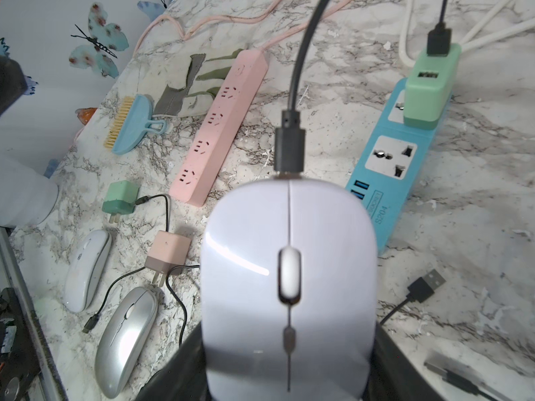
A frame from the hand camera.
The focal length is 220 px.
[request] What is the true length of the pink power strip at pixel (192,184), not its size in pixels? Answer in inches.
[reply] 8.9 in or so.
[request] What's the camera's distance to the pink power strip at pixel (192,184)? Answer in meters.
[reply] 0.286 m, roughly.
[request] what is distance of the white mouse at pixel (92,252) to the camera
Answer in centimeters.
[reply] 32.8 cm.
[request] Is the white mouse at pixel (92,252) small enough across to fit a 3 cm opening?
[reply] No
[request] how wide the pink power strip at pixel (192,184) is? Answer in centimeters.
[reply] It's about 4.7 cm across.
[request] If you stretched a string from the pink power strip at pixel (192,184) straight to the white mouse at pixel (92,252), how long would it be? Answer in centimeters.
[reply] Around 19.2 cm, point to point.
